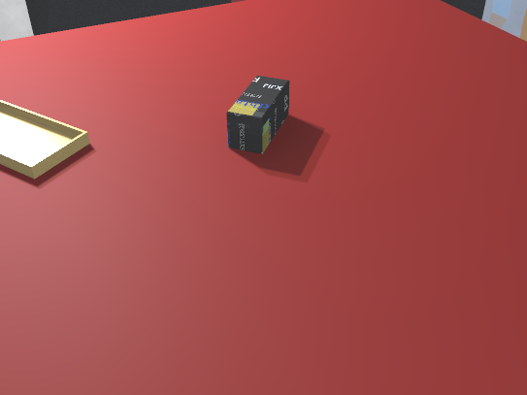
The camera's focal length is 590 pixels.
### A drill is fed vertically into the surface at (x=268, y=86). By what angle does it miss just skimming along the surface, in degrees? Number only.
90

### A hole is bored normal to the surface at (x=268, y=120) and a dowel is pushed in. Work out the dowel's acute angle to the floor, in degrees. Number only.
1

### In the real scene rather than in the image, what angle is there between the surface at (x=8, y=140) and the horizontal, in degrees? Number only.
0

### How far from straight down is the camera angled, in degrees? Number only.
52

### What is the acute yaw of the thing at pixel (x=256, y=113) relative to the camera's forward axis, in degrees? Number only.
20

